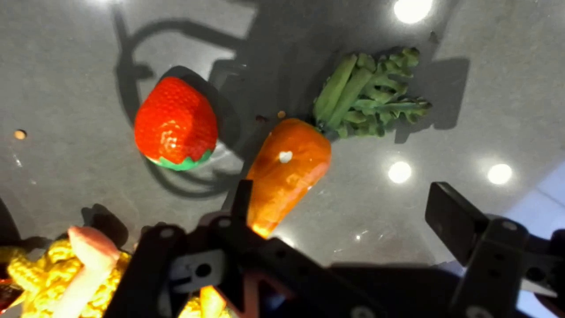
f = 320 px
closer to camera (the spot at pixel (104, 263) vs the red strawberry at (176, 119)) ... red strawberry at (176, 119)
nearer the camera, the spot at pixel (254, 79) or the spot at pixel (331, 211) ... spot at pixel (254, 79)
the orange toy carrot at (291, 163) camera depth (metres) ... 0.18
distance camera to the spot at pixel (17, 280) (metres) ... 0.21
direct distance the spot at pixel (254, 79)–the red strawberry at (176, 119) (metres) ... 0.06
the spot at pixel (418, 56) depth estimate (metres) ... 0.19
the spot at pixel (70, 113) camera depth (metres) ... 0.20
